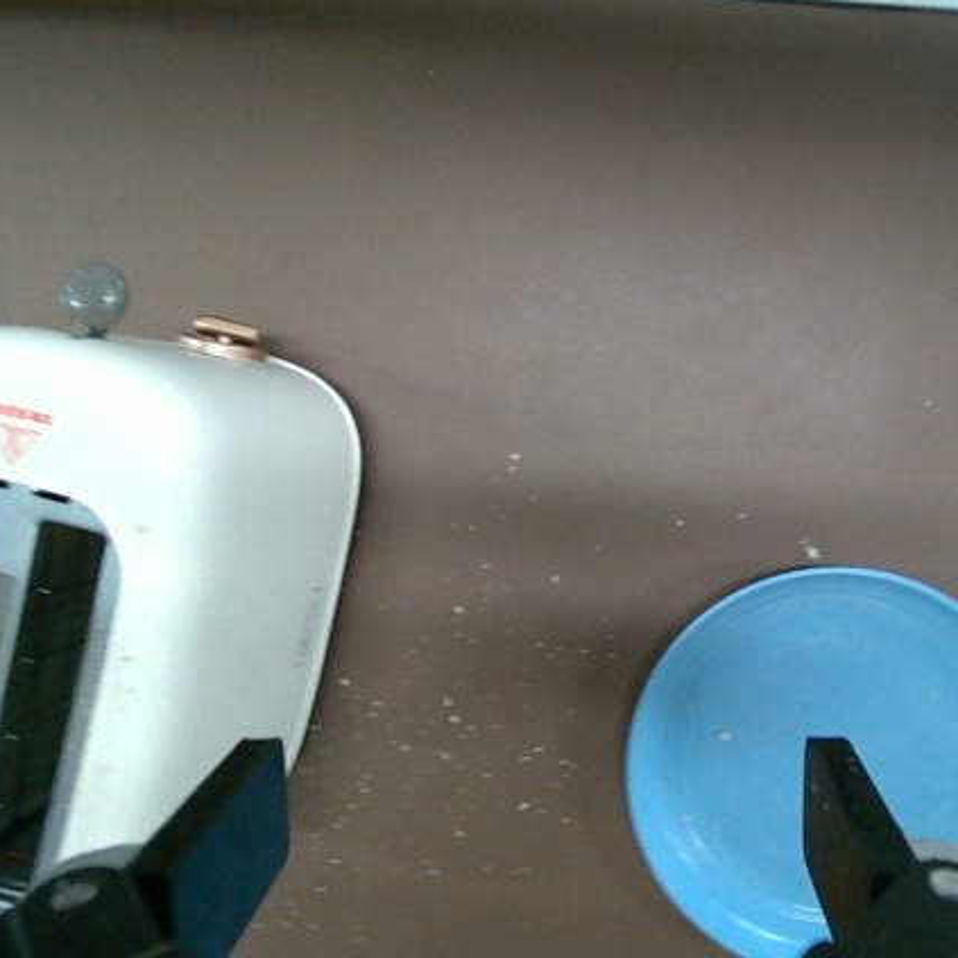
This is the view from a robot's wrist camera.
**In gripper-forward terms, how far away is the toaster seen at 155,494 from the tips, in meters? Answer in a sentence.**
The along-axis distance from the fingertips to the toaster seen at 155,494 works out to 0.127m.

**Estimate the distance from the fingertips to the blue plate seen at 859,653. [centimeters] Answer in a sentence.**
The gap from the gripper tips to the blue plate seen at 859,653 is around 30.1cm.

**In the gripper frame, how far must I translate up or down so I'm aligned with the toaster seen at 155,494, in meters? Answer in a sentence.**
The up/down move of the end effector in its own frame that lines it up with the toaster seen at 155,494 is 0.028m up.

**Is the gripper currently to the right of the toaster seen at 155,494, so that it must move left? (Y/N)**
Y.

